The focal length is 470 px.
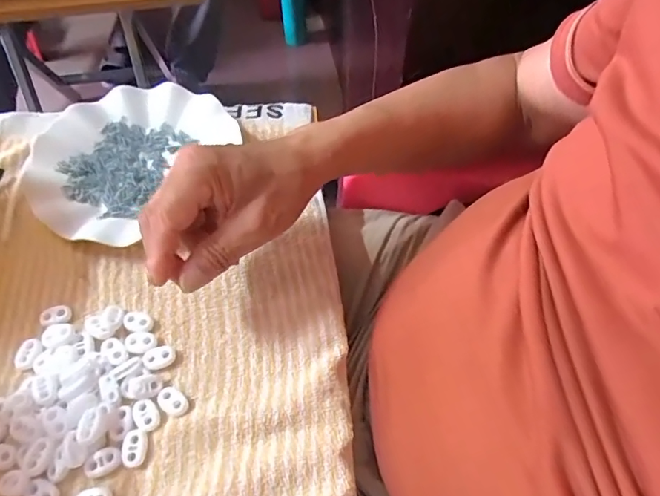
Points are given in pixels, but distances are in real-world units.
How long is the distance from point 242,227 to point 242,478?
15.6cm

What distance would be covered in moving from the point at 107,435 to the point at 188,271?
0.398 feet

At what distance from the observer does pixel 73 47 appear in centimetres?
133.7

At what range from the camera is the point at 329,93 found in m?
1.577

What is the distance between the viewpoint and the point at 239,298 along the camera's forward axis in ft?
1.211

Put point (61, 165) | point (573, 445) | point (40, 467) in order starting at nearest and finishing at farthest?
point (573, 445), point (40, 467), point (61, 165)

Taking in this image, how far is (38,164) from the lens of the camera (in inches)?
16.34

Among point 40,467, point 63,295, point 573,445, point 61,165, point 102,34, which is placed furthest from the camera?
point 102,34

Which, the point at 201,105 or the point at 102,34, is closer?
the point at 201,105

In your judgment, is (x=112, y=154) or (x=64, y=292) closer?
(x=64, y=292)

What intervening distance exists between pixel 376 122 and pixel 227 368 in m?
0.212

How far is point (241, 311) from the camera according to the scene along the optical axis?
36.4 centimetres

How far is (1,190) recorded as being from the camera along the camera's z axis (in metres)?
0.424

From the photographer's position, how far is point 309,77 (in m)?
1.525

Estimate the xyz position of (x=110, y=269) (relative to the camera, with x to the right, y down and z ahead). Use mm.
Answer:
(-177, 17, 382)

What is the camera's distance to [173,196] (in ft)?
0.925

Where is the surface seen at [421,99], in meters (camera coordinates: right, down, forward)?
(0.074, -0.120, 0.383)

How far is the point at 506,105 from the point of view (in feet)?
1.344

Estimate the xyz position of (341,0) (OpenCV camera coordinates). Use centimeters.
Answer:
(3.5, -75.8, 145.5)

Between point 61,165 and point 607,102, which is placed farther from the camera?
point 61,165

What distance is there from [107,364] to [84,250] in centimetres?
10.6

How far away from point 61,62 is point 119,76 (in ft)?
0.841

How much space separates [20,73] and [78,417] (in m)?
0.912
